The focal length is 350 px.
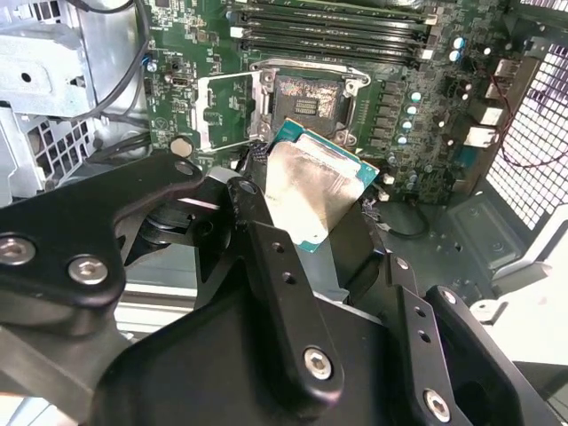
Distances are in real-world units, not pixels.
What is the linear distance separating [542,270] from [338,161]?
7.38 inches

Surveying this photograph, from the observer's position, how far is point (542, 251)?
9.18 inches

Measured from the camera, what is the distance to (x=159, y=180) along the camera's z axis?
0.094 meters

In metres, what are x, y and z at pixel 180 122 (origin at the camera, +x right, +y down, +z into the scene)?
(-0.094, -0.082, 0.325)

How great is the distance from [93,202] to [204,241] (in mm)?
41

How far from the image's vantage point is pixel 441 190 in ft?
1.183

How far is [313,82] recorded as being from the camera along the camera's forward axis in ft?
0.977

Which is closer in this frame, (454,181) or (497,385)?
(497,385)

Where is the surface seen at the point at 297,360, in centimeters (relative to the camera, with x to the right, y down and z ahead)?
(0.3, 2.6, 6.2)

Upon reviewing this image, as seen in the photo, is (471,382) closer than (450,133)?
Yes

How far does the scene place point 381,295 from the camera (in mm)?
102

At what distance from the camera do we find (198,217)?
108 millimetres

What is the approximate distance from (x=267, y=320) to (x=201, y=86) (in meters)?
0.227

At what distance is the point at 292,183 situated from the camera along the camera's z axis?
0.458 feet

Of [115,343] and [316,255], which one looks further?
[316,255]

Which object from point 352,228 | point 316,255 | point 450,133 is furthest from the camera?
point 450,133

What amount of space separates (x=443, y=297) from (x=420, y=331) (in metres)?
0.025

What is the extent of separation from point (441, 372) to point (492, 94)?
0.286 meters

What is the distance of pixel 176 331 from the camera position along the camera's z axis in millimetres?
65

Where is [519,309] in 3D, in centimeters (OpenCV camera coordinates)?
(16.7, 6.9, 24.6)

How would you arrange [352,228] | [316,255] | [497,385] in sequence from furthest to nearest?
1. [316,255]
2. [352,228]
3. [497,385]

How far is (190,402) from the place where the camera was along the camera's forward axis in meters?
0.056

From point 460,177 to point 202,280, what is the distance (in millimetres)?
304
